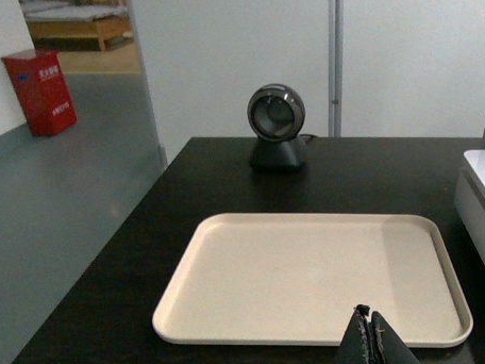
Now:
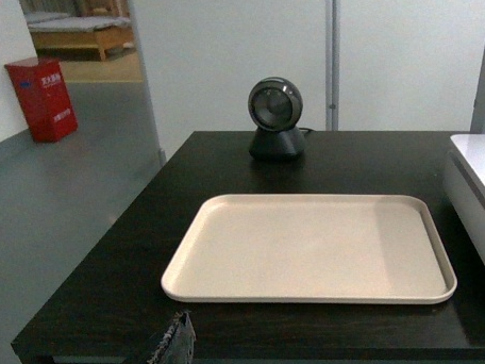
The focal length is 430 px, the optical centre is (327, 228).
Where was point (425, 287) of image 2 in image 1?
[439, 327]
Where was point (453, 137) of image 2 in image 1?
[466, 153]
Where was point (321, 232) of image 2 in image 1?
[325, 258]
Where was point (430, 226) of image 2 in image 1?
[442, 252]
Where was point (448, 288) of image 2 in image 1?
[463, 329]
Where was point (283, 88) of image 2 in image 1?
[284, 96]
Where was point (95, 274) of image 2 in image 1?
[82, 307]
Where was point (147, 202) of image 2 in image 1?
[140, 221]
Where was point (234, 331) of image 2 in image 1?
out of view
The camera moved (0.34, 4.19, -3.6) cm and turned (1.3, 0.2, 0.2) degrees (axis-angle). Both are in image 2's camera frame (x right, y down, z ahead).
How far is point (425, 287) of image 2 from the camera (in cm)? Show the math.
In image 1: (439, 327)
Lens distortion: small
With the camera's turn undone = (439, 327) rotated by (-1.3, -0.2, -0.2) degrees = (438, 337)
Shift in y = 337 - 287 = 50 px
Pixels from centre = 337 - 228 = 109 px
Depth = (focal length * move down - pixels from centre * move ahead) / shift = (430 * 4.19 - 109 * (-3.6)) / 50 = (1801.7 - (-392.4)) / 50 = 2194.1 / 50 = 43.9 cm
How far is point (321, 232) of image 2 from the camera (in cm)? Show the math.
In image 1: (325, 258)
Lens distortion: small
With the camera's turn undone = (325, 258) rotated by (-1.3, -0.2, -0.2) degrees = (324, 268)
Shift in y = 268 - 232 = 36 px
Pixels from centre = 268 - 228 = 40 px
Depth = (focal length * move down - pixels from centre * move ahead) / shift = (430 * 4.19 - 40 * (-3.6)) / 36 = (1801.7 - (-144)) / 36 = 1945.7 / 36 = 54.0 cm
